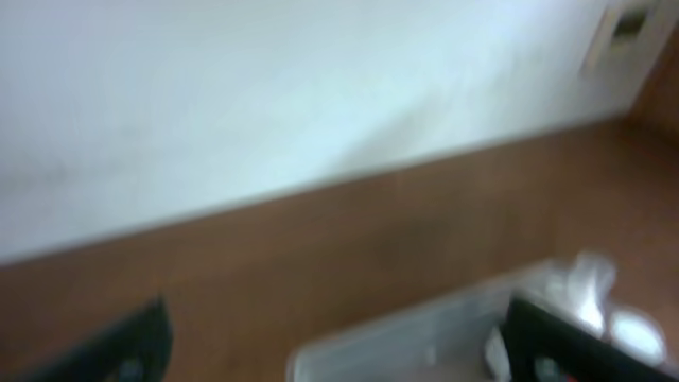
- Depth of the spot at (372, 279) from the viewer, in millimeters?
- Estimated at 484 mm.
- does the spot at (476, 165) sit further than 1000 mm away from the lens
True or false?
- false
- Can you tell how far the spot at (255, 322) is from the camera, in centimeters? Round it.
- That's 44 cm.
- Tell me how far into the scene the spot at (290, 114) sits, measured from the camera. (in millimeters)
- 560 mm or so.
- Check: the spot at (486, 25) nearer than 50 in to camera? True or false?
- true
